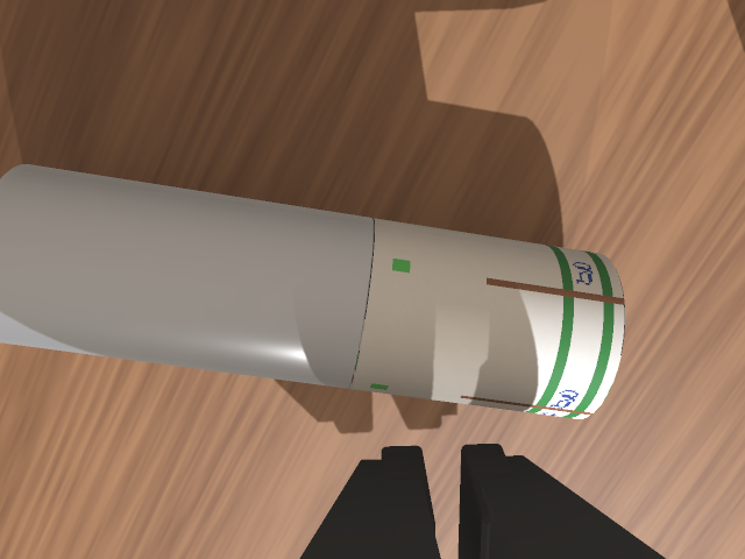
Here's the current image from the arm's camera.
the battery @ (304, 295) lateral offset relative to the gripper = left 0.6 in
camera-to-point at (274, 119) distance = 3.3 in
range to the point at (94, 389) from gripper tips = 2.0 in
